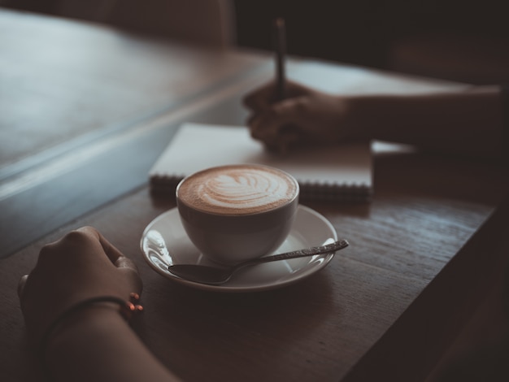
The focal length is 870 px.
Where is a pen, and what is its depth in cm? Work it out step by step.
Location: (280, 57)
Endpoints: (280, 17), (280, 100)
Size in the image = 100 − 17 = 83 px
Real size ≈ 8.6 cm
Depth = focal length × real size / size in the image = 870 × 8.6 / 83 = 90.1 cm
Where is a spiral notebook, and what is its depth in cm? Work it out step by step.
Location: (241, 148)
Endpoints: (163, 151), (371, 174)
Size in the image = √((371 − 163)² + (174 − 151)²) = 209 px
Real size ≈ 20.8 cm
Depth = focal length × real size / size in the image = 870 × 20.8 / 209 = 86.6 cm
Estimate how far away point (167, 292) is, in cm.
64.9
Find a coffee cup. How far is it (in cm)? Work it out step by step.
Location: (237, 210)
Endpoints: (180, 216), (297, 205)
Size in the image = √((297 − 180)² + (216 − 205)²) = 118 px
Real size ≈ 8.8 cm
Depth = focal length × real size / size in the image = 870 × 8.8 / 118 = 64.9 cm
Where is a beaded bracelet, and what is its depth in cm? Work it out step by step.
Location: (87, 302)
Endpoints: (42, 336), (139, 296)
Size in the image = √((139 − 42)² + (336 − 296)²) = 105 px
Real size ≈ 7.1 cm
Depth = focal length × real size / size in the image = 870 × 7.1 / 105 = 58.8 cm
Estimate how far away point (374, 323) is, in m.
0.616
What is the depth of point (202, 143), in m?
0.905
